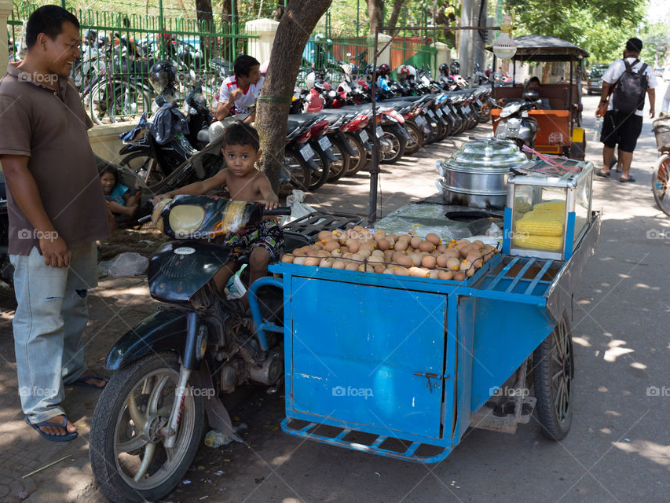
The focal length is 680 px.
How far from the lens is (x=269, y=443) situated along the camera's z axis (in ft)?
10.7

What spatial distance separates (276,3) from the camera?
1986cm

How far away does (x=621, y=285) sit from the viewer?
218 inches

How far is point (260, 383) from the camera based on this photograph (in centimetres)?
327

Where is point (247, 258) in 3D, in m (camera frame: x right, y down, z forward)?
(-0.42, 0.04, 3.24)

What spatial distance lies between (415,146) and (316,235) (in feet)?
28.8

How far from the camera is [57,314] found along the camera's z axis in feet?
10.4

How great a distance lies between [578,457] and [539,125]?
760cm

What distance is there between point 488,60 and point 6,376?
29.8 meters

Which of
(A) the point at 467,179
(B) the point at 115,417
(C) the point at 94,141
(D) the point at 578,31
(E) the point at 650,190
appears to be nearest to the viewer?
(B) the point at 115,417

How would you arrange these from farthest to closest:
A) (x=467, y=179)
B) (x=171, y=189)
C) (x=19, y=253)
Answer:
(x=171, y=189), (x=467, y=179), (x=19, y=253)

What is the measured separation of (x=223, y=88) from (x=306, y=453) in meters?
5.58

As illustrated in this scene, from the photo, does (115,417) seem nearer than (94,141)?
Yes

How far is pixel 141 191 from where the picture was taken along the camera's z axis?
20.4ft

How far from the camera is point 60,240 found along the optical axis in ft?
9.93

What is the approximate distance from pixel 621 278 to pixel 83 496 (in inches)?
180

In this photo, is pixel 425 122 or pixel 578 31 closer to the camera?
pixel 425 122

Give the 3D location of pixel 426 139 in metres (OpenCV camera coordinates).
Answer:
(1.80, -2.19, 13.29)

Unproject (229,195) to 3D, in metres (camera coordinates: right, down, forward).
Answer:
(-0.58, -0.31, 3.75)

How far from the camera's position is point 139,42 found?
8.69 metres

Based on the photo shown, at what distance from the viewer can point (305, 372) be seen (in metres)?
2.90

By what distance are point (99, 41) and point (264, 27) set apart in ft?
10.9

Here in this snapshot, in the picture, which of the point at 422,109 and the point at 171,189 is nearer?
the point at 171,189
